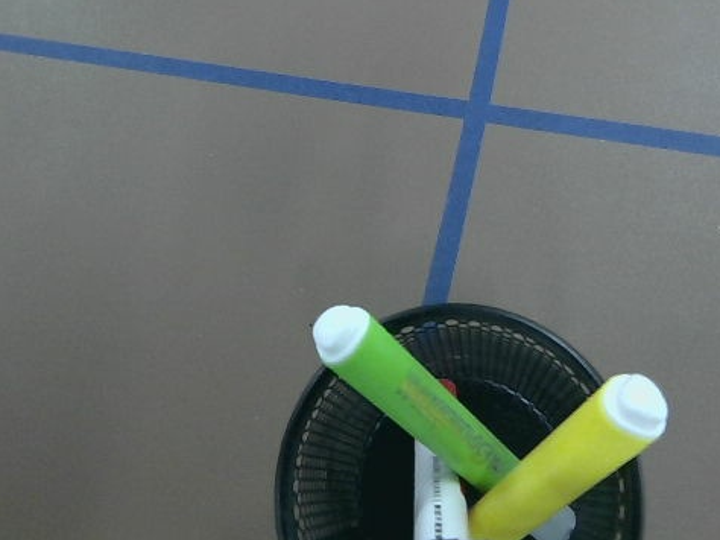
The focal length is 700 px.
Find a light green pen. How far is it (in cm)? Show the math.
Pixel: (353, 341)
Edge pixels: (392, 418), (432, 376)
Apparent size = sqrt((432 - 392)^2 + (418 - 376)^2) = 58 px
Actual size: about 1.4 cm
Distance = focal length * actual size / apparent size = 700 * 1.4 / 58 = 16.9 cm
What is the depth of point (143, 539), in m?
0.269
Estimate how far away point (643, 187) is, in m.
0.306
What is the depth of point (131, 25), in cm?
36.7
